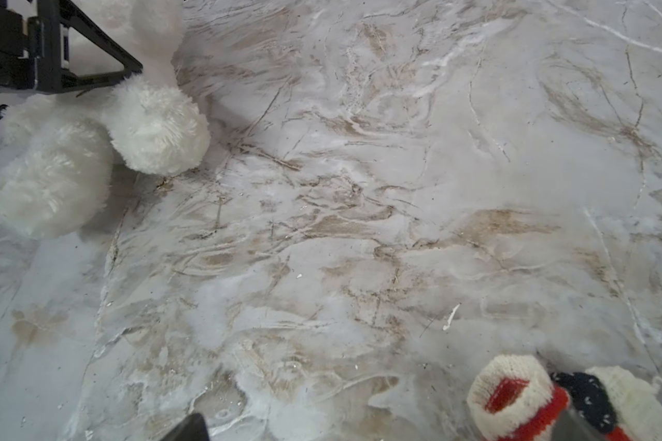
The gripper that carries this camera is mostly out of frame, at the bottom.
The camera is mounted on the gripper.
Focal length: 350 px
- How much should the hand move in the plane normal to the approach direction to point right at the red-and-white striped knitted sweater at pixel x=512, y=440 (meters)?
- Right by 0.060 meters, down by 0.061 meters.
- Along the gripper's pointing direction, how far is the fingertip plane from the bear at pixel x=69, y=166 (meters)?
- Roughly 0.210 meters.
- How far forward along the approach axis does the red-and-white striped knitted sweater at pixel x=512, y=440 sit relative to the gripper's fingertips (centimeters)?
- Approximately 3.7 centimeters.
